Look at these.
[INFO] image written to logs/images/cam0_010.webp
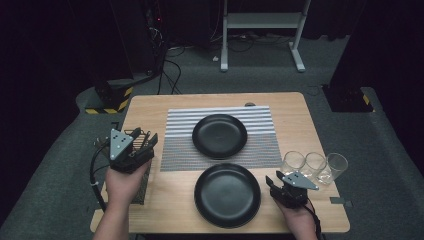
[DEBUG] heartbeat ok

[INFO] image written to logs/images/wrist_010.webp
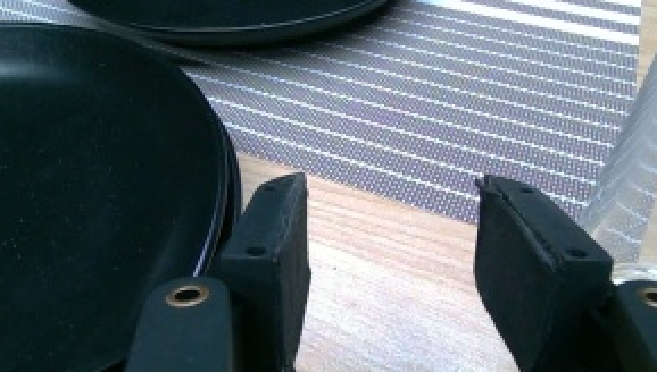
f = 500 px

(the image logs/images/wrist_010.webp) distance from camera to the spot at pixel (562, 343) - 7.3cm
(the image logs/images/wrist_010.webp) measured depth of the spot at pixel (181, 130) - 17.1cm
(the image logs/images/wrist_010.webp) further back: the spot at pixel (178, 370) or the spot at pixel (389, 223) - the spot at pixel (389, 223)
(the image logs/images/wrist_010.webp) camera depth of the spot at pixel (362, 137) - 21.1cm
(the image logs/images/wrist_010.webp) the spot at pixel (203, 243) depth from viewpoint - 12.9cm
